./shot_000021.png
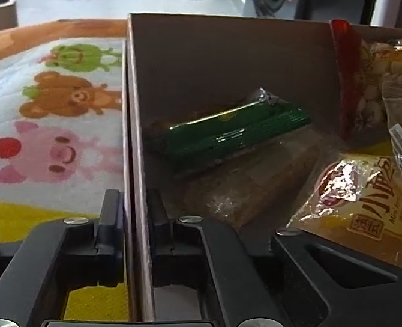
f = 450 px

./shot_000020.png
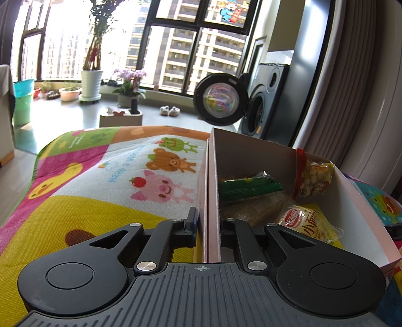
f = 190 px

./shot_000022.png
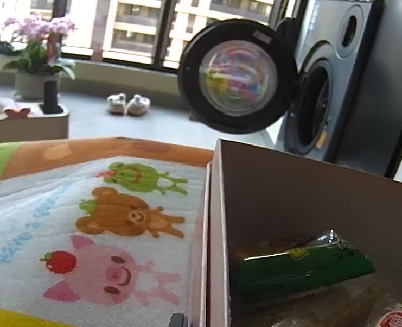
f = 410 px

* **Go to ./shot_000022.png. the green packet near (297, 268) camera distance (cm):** 18.5
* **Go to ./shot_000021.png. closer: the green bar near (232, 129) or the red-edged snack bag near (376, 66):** green bar
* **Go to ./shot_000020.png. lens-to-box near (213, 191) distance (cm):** 12.3
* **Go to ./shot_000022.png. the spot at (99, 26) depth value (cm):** 249.6
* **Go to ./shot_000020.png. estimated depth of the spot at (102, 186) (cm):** 19.3
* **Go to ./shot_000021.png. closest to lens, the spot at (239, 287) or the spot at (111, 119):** spot at (239, 287)
